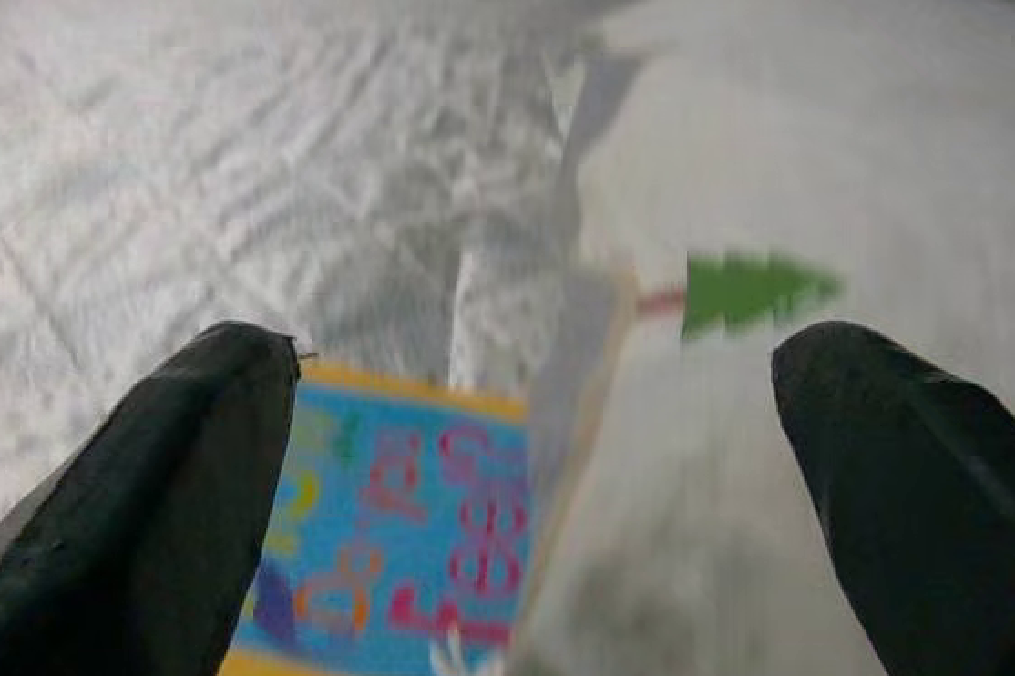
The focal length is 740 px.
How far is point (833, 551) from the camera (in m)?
0.091
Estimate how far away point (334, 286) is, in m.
0.436
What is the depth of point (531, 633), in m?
0.207
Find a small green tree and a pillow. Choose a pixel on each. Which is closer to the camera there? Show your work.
Small green tree: pixel (738, 290), depth ≈ 22.2 cm
Pillow: pixel (848, 117), depth ≈ 26.7 cm
Comparison: 22.2 < 26.7
Closer: small green tree
